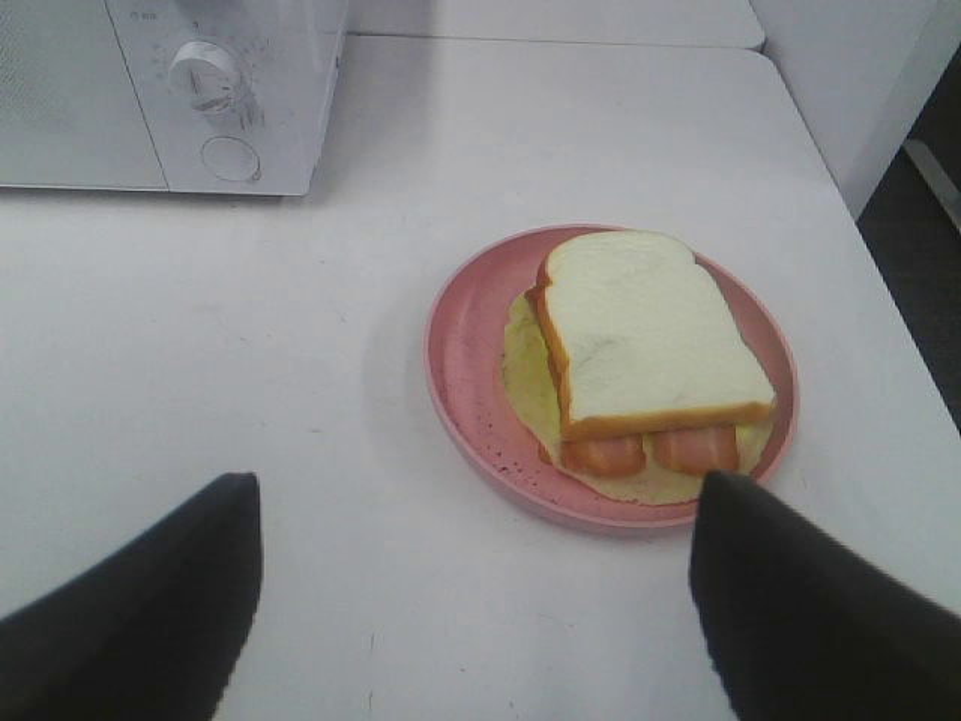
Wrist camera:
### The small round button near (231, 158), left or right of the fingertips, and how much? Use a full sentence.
To line the gripper up with the small round button near (231, 158), it needs to move 153 millimeters to the left.

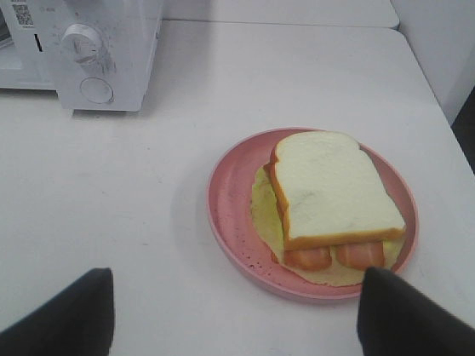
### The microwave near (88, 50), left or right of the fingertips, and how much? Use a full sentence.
To line the gripper up with the microwave near (88, 50), it needs to move 144 millimeters to the left.

